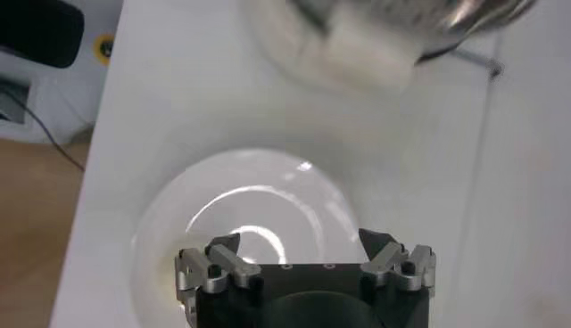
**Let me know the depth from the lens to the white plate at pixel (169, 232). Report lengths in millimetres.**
About 373 mm

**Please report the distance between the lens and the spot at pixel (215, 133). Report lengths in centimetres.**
About 39.3 cm

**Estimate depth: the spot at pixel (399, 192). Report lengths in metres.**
About 0.469 m

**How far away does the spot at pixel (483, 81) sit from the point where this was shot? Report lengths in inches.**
About 20.0 in

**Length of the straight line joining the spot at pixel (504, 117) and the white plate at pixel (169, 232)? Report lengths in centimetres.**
About 58.5 cm

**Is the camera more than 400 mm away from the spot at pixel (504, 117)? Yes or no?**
Yes

